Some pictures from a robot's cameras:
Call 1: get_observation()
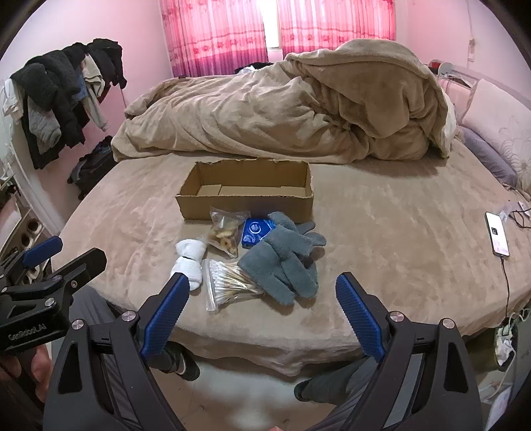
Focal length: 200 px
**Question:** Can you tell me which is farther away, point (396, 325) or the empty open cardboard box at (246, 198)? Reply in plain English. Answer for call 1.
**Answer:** The empty open cardboard box at (246, 198) is the farther one.

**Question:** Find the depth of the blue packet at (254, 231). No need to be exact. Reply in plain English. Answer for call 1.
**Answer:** Roughly 35 cm.

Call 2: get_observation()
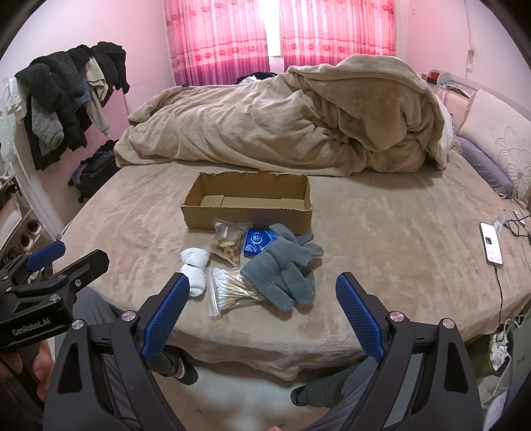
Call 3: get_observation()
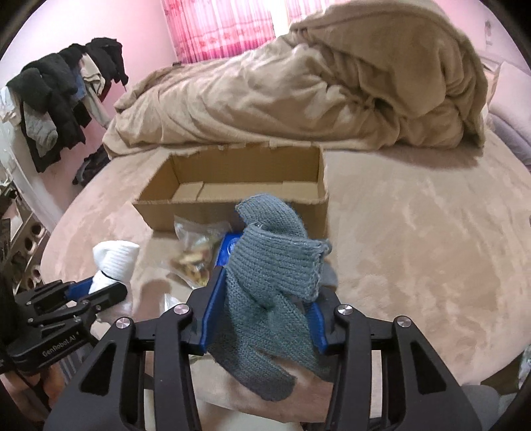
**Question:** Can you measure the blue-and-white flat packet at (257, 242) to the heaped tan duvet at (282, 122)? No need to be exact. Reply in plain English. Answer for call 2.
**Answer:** ~33 cm

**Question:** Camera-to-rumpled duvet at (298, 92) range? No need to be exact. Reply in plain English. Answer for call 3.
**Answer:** The rumpled duvet at (298, 92) sits about 34 cm away.

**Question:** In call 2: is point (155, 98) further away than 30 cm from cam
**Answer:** yes

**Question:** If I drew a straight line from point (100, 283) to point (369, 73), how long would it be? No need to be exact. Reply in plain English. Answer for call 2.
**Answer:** approx 76 cm

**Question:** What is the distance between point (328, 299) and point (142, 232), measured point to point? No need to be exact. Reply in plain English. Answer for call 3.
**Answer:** Just about 32 cm.

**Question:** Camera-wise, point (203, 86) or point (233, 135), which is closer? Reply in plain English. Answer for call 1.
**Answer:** The closer one is point (233, 135).

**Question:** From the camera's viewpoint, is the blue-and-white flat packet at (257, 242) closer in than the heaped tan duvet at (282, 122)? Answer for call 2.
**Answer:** yes

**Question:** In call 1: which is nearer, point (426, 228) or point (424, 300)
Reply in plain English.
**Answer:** That's point (424, 300).

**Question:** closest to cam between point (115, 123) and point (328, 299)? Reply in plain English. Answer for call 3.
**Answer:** Pretty sure it's point (328, 299).

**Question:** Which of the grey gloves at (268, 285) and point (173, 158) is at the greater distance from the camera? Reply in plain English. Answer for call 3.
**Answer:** Point (173, 158), it's more distant.

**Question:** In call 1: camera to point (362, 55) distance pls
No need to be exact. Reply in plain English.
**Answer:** Roughly 29 cm from the viewpoint.

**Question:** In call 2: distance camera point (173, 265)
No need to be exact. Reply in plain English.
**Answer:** That's 37 cm.

